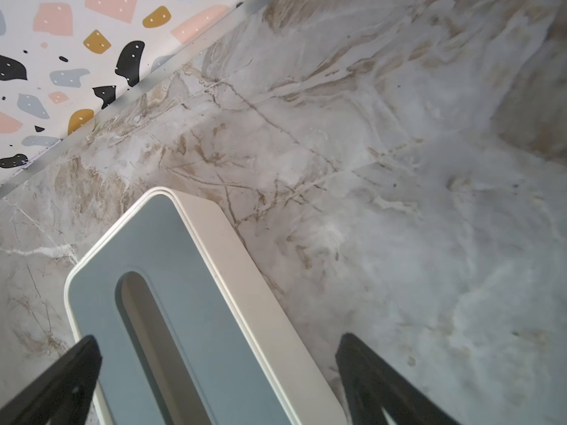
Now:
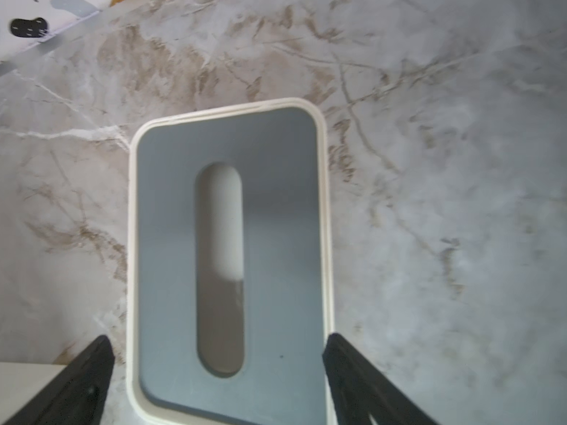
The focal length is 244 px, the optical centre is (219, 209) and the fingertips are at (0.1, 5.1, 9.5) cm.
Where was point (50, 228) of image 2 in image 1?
[28, 335]
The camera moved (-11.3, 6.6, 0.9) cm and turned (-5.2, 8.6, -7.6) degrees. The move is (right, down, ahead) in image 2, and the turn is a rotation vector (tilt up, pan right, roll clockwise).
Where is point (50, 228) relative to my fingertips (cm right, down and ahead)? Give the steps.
In image 1: (28, 335)
Lens distortion: small
Corrected for the turn = (28, 335) rotated by (5.2, -8.6, 7.6) degrees = (-46, 293)
Shift in x = -46 − 50 = -96 px
Pixels from centre = -46 − 219 = -265 px
Depth = (focal length × move right − pixels from centre × move ahead) ÷ shift = (244 × (-11.3) − (-265) × 0.9) ÷ (-96) = (-2757.2 − (-238.5)) ÷ (-96) = -2518.7 ÷ (-96) = 26.2 cm
Right of the camera = (x − centre x) × depth ÷ focal length = (50 − 219) × 26.2 ÷ 244 = -18.1 cm
Down from the camera = (y − centre y) × depth ÷ focal length = (228 − 209) × 26.2 ÷ 244 = 2.0 cm
From the fingertips = (right, down, depth) − fingertips = (-18.1, 2.0, 26.2) − (0.1, 5.1, 9.5) = (-18.2, -3.1, 16.7) cm
Would closing now pinch that exact spot? no
